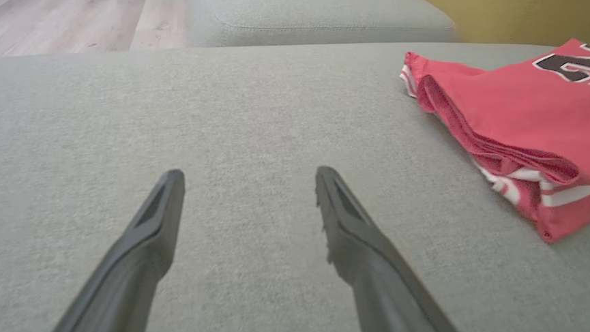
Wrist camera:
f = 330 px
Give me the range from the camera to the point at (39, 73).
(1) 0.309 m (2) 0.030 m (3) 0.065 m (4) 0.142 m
1
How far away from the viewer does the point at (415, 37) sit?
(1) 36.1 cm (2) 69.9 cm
2
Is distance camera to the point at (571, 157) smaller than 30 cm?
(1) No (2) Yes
2
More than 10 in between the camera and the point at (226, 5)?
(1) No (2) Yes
2
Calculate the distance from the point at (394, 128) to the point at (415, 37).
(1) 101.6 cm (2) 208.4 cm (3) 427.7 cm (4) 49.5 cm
4
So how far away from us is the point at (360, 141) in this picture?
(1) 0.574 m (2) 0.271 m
2
